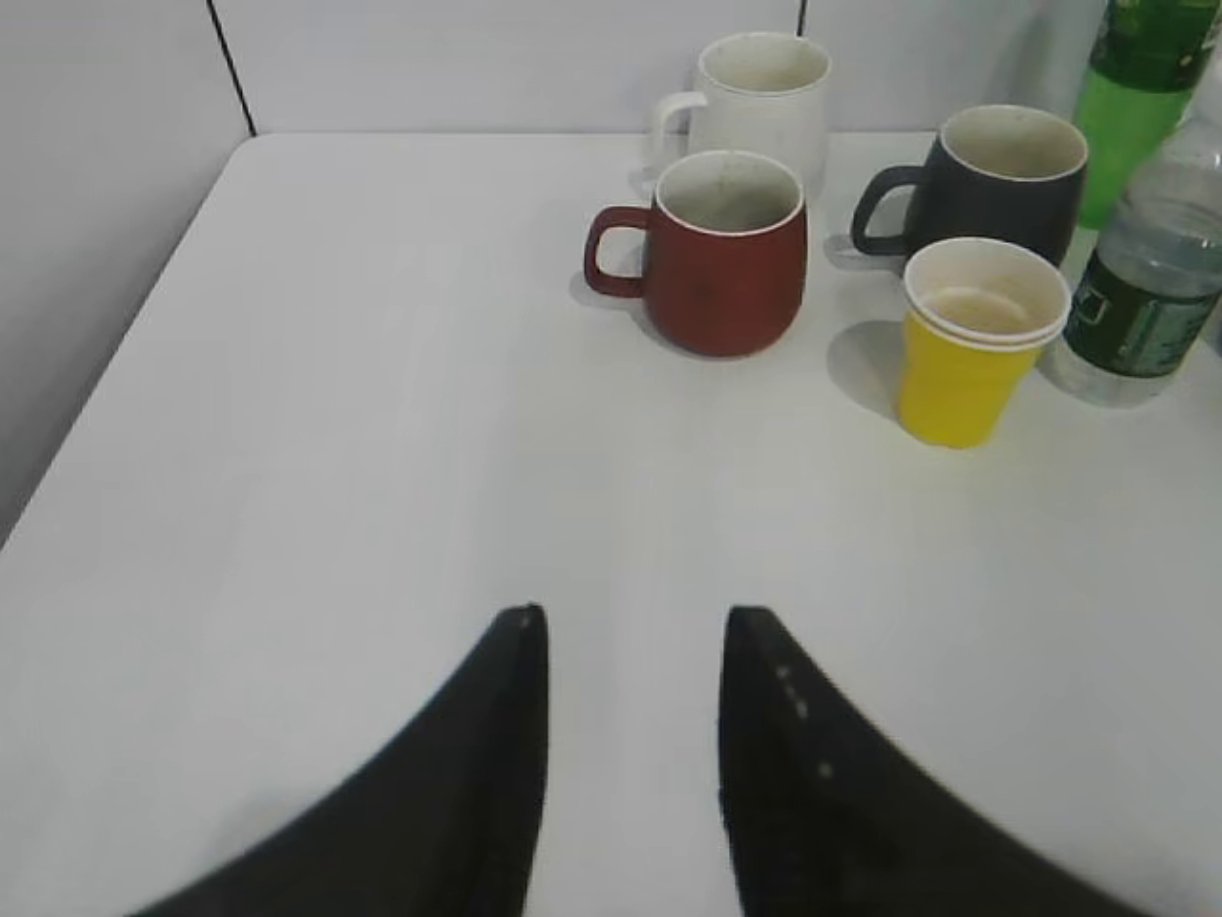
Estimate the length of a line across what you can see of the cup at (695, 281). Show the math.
Physical span: about 10.6 cm
Opposite edges: (695, 155), (695, 352)
Span in the image = 352 - 155 = 197 px
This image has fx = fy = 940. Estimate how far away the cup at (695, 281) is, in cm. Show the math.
Distance from the camera = focal length * physical span / span in the image = 940 * 10.6 / 197 = 50.6 cm
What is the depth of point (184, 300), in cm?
55.0
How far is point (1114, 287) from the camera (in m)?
0.44
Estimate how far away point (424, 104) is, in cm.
67.3
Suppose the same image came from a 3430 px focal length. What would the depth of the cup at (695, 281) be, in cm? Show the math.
Distance from the camera = focal length * physical span / span in the image = 3430 * 10.6 / 197 = 184.6 cm
